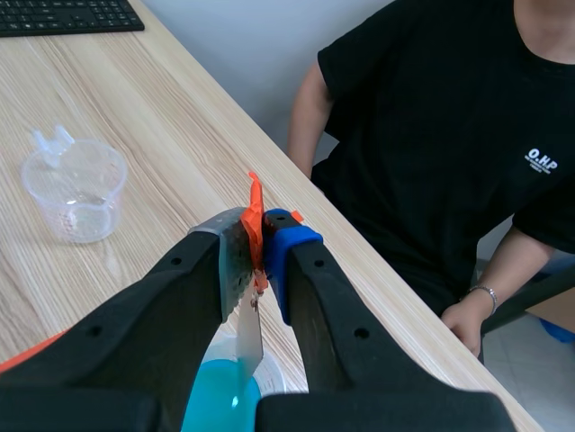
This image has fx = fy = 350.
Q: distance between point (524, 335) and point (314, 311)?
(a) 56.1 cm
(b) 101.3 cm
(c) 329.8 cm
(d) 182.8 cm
(d)
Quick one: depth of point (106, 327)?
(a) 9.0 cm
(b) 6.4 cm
(b)
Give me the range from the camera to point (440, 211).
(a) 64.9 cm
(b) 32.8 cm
(a)
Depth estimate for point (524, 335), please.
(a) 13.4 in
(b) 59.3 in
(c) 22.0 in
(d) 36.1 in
(b)
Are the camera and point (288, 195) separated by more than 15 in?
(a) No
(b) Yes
(b)
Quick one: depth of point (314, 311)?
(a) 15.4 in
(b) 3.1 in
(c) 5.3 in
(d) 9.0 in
(b)
